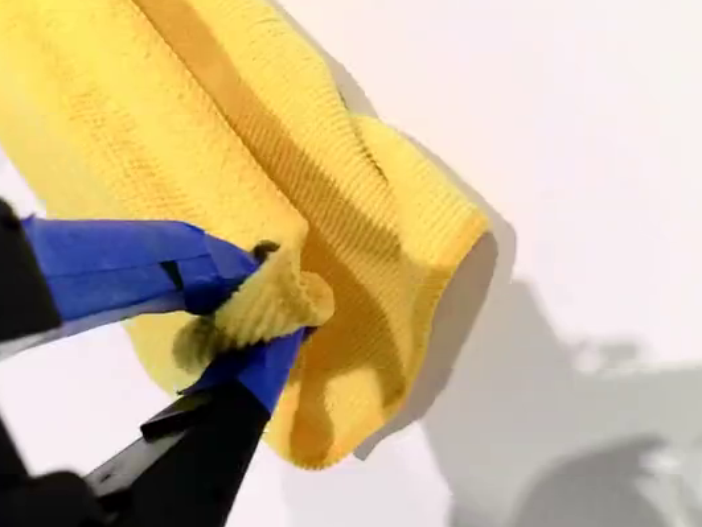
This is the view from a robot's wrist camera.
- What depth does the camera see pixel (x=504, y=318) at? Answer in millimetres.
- Roughly 162 mm from the viewpoint.
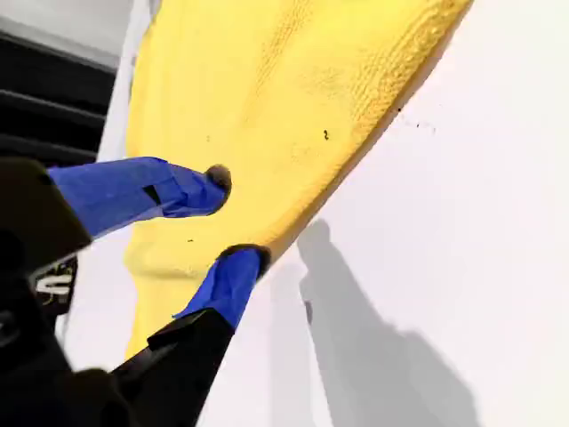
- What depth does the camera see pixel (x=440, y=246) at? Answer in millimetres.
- Roughly 111 mm from the viewpoint.
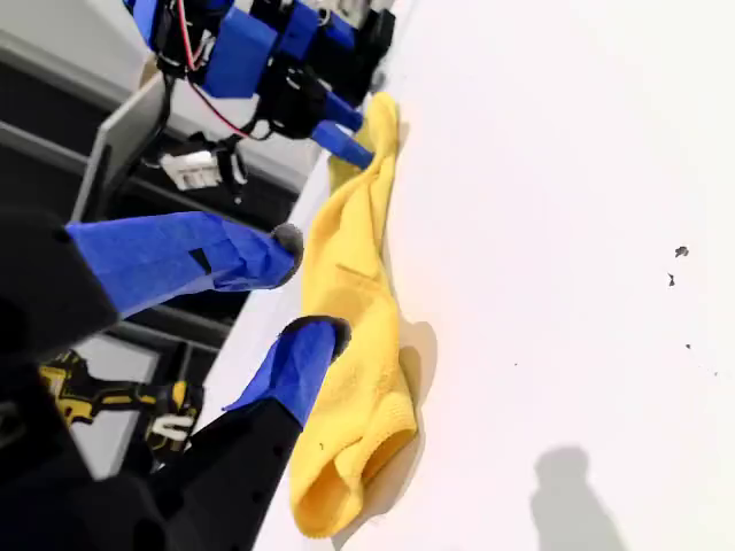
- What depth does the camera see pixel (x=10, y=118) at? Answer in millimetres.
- Roughly 1458 mm from the viewpoint.
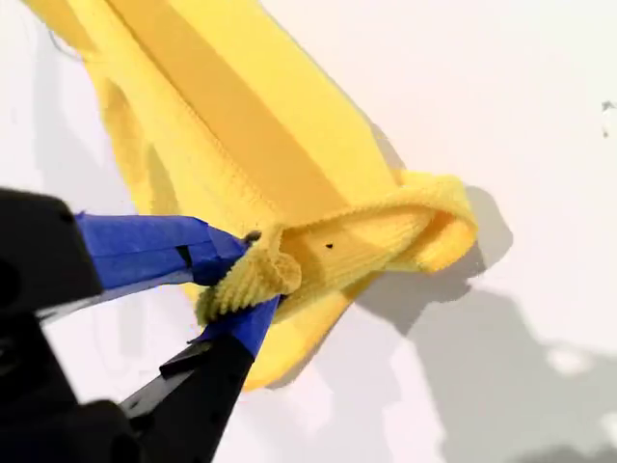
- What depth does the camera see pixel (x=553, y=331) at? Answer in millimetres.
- Roughly 165 mm from the viewpoint.
